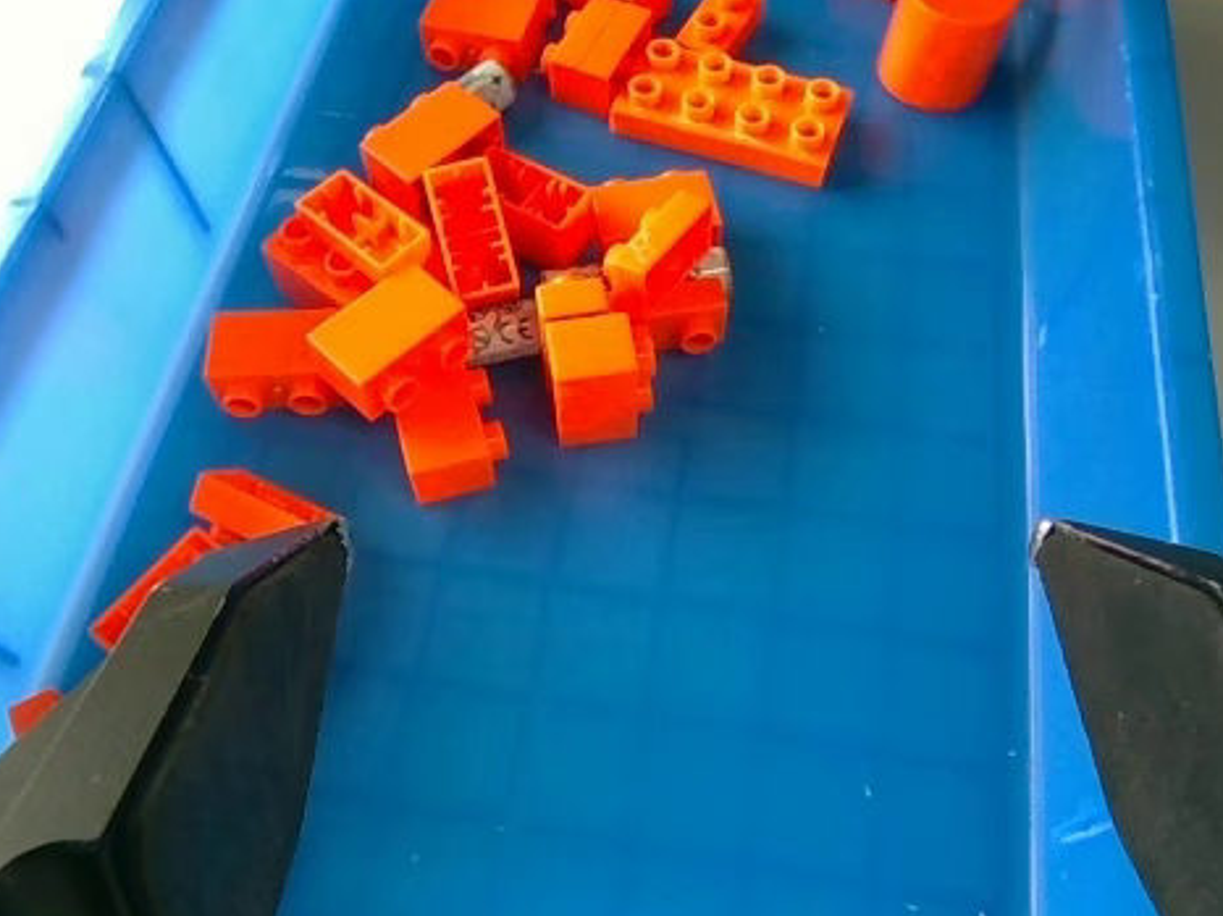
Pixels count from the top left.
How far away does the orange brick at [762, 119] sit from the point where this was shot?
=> 10.3 inches
